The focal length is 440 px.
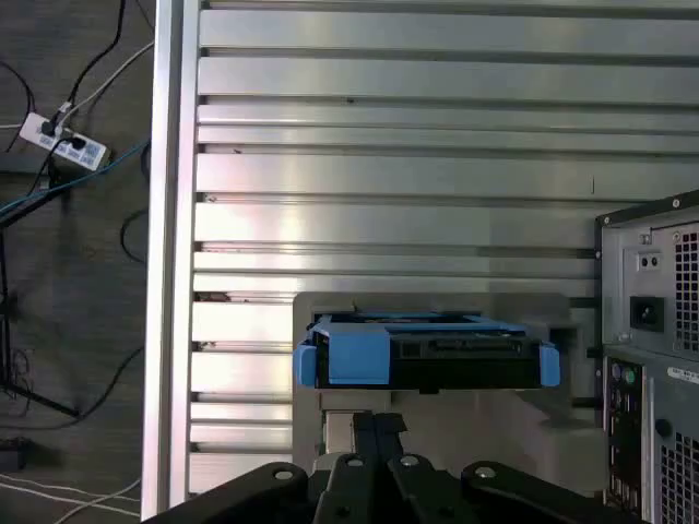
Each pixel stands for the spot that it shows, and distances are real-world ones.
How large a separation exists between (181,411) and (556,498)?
31.0 cm

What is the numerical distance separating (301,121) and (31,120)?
1.20 meters

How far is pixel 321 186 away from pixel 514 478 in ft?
0.92

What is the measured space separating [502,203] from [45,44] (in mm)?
1419

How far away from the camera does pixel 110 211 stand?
1.19m

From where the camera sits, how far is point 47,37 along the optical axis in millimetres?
1207

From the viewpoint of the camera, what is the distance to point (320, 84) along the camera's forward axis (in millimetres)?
352

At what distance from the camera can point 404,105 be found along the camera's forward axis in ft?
1.16

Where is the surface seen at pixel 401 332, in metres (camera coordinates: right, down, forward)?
(0.026, 0.031, 0.205)

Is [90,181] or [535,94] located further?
[90,181]

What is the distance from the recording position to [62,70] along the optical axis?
120.3 cm

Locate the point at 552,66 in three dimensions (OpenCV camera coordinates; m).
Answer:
(0.169, -0.165, 0.353)

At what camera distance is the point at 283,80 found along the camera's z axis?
353 millimetres

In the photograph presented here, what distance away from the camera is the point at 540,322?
314 millimetres

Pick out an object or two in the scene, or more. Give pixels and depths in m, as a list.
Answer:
- floor (104, 202): 1.187 m

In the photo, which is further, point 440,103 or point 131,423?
point 131,423

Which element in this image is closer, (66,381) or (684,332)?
(684,332)

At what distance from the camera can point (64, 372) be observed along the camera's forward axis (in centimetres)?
116.9
